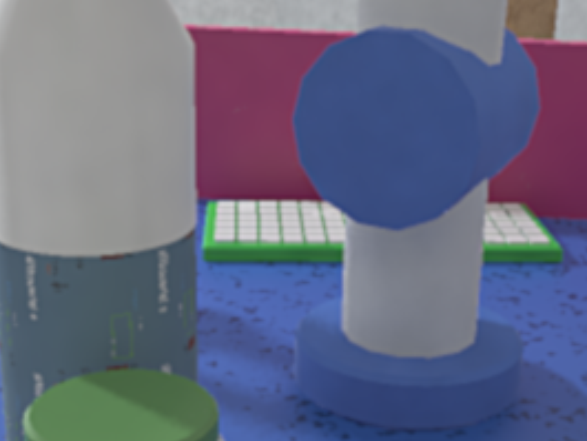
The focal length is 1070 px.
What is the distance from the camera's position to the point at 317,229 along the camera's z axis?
36.06 inches

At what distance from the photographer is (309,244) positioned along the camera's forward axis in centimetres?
88.5

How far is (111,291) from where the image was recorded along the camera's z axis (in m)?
0.434

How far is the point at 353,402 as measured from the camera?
0.613 meters

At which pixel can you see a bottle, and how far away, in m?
[85, 147], 0.414 m

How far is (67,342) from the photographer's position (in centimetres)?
43.8

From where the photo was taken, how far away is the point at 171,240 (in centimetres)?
44.5

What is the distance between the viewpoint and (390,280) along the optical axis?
0.615m
